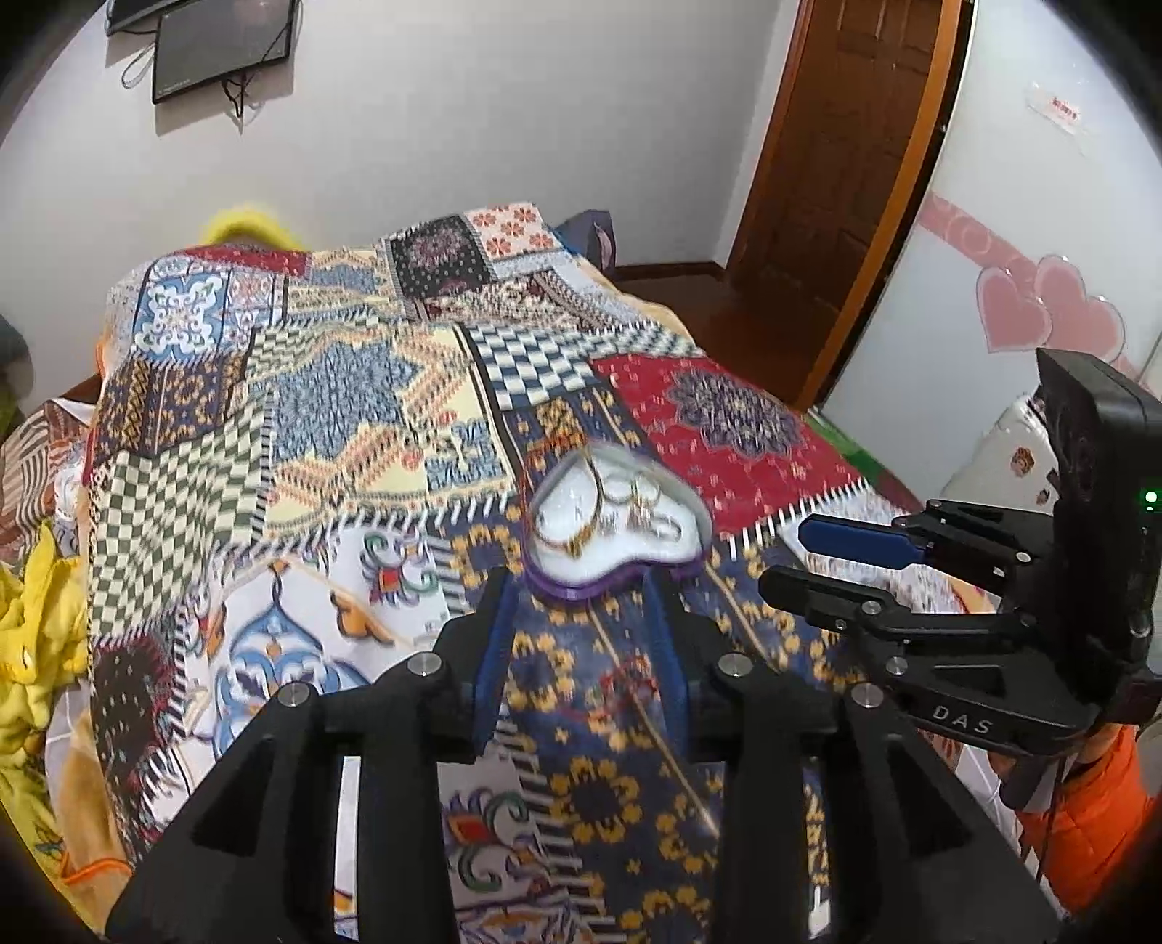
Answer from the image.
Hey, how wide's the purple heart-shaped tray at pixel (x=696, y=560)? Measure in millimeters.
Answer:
Approximately 95 millimeters.
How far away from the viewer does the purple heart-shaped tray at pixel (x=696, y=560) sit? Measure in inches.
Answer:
The purple heart-shaped tray at pixel (x=696, y=560) sits about 8.4 inches away.
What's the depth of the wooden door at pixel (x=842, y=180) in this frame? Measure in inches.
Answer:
Maybe 50.9 inches.
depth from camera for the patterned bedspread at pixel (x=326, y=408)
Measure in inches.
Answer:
Looks like 11.4 inches.
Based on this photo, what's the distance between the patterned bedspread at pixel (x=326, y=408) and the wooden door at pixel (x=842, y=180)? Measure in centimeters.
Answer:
My estimate is 194.2 centimeters.
